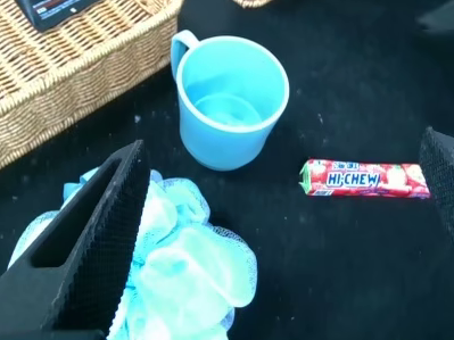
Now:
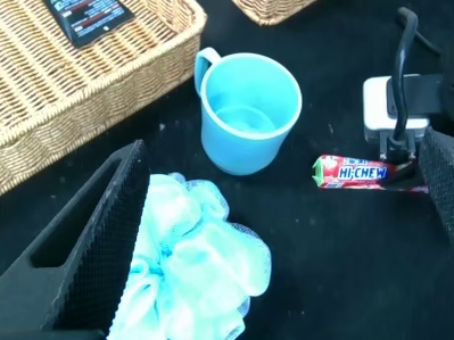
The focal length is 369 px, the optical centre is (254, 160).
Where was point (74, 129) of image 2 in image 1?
[37, 122]
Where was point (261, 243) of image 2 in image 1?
[245, 248]
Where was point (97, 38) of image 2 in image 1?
[63, 21]
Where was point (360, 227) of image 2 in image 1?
[352, 224]
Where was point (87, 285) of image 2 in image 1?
on the gripper
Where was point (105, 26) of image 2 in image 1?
[72, 8]
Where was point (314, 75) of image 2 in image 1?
[302, 60]
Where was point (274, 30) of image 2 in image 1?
[259, 12]
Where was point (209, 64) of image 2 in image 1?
[186, 48]
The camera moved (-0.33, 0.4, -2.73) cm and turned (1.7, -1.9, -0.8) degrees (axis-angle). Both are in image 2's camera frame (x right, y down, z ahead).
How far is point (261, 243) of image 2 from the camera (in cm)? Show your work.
In image 1: (245, 248)
Lens distortion: small
Corrected for the turn = (245, 248) rotated by (-1.7, 1.9, 0.8) degrees = (256, 260)
Disparity in y = 260 − 243 = 17 px
Pixels from centre = 260 − 160 = 100 px
Depth = (focal length × move down − pixels from centre × move ahead) ÷ disparity = (369 × 0.4 − 100 × (-2.73)) ÷ 17 = (147.6 − (-273)) ÷ 17 = 420.6 ÷ 17 = 24.7 cm
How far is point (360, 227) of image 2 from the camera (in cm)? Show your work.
In image 1: (352, 224)
Lens distortion: small
Corrected for the turn = (352, 224) rotated by (-1.7, 1.9, 0.8) degrees = (365, 237)
Disparity in y = 237 − 227 = 10 px
Pixels from centre = 237 − 160 = 77 px
Depth = (focal length × move down − pixels from centre × move ahead) ÷ disparity = (369 × 0.4 − 77 × (-2.73)) ÷ 10 = (147.6 − (-210.21)) ÷ 10 = 357.81 ÷ 10 = 35.8 cm
